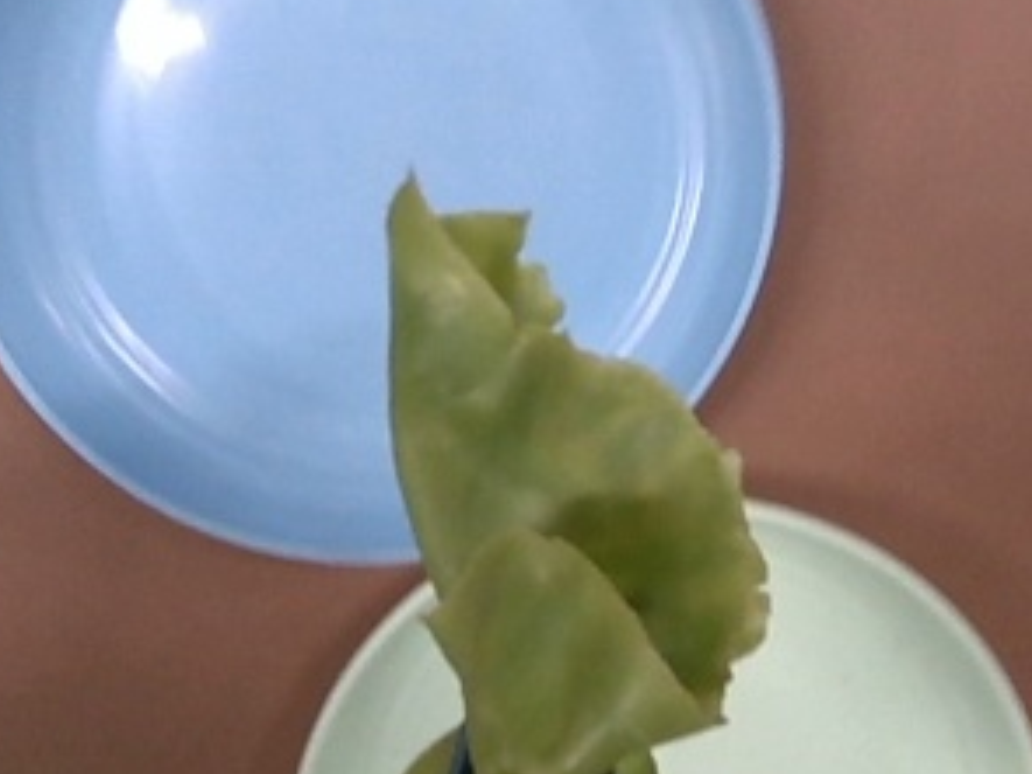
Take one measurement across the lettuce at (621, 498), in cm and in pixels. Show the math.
Actual span ≈ 3.4 cm
Edge pixels: (418, 541), (740, 474)
Span in pixels = √((740 - 418)² + (541 - 474)²) = 329 px
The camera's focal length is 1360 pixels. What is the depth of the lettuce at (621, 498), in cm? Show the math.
Depth = focal length × actual span / span in pixels = 1360 × 3.4 / 329 = 14.1 cm
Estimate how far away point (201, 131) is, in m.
0.30
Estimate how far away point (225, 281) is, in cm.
31.0
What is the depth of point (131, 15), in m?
0.30
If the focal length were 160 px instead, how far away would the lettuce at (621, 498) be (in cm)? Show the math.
Depth = focal length × actual span / span in pixels = 160 × 3.4 / 329 = 1.7 cm
